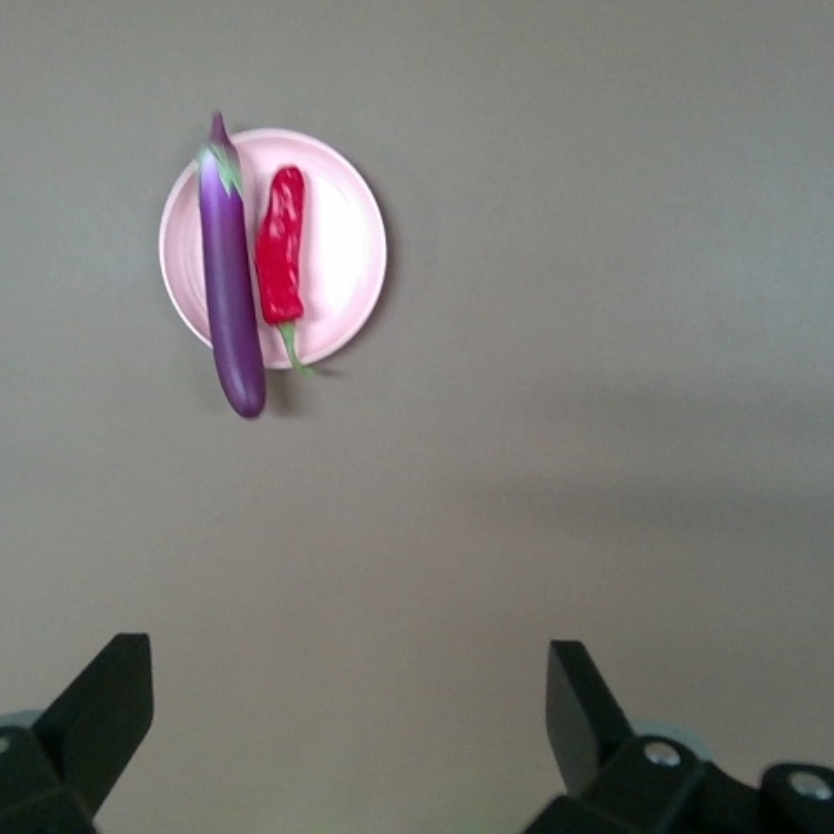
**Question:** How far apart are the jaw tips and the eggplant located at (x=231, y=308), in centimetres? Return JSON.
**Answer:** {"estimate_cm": 42.9}

